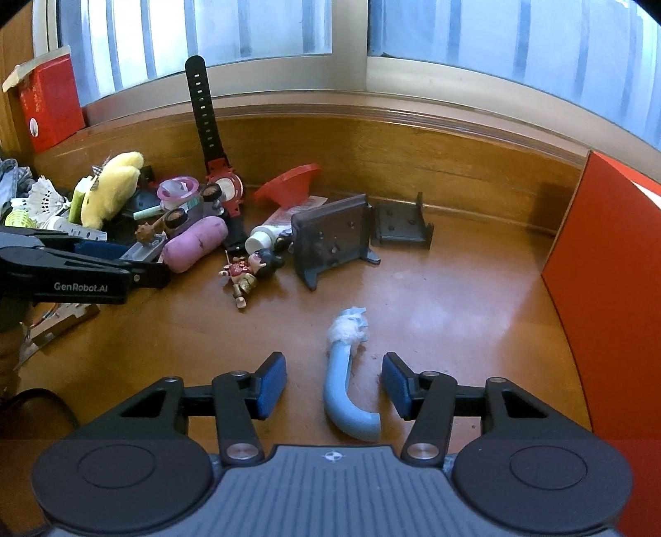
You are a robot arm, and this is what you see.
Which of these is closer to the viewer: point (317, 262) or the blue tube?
blue tube

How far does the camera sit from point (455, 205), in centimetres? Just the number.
28.7

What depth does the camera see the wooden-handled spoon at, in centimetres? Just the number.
no wooden-handled spoon in this image

